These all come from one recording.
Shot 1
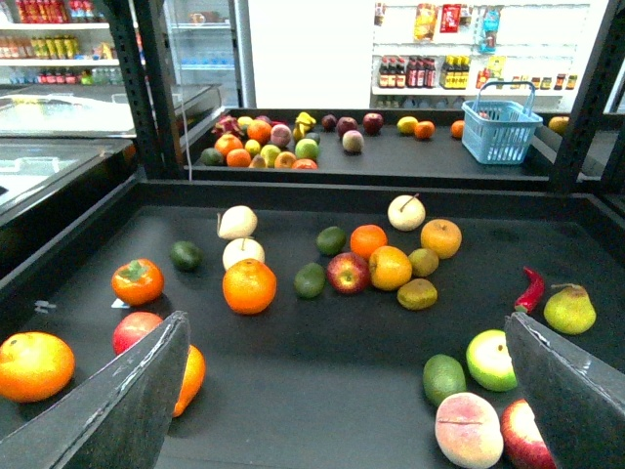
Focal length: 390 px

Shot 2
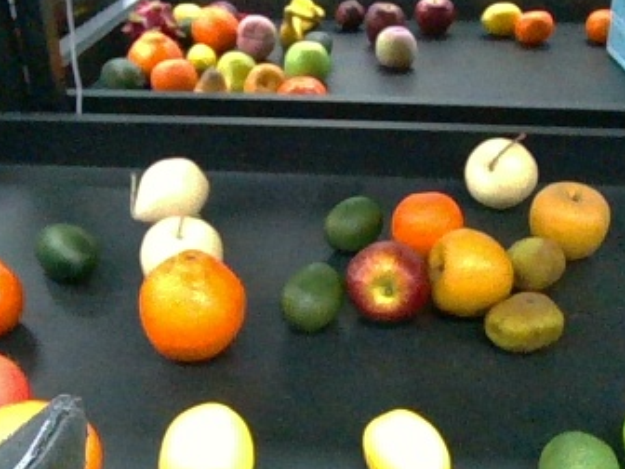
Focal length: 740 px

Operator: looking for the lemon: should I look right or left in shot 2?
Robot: left
